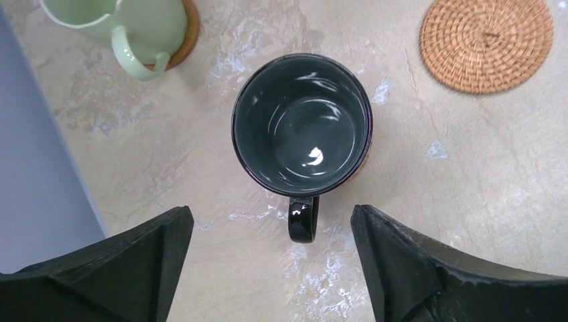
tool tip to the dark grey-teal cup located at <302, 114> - 5 in.
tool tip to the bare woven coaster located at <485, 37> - 9 in.
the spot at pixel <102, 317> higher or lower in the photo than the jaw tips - Lower.
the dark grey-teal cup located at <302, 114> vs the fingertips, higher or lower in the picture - Higher.
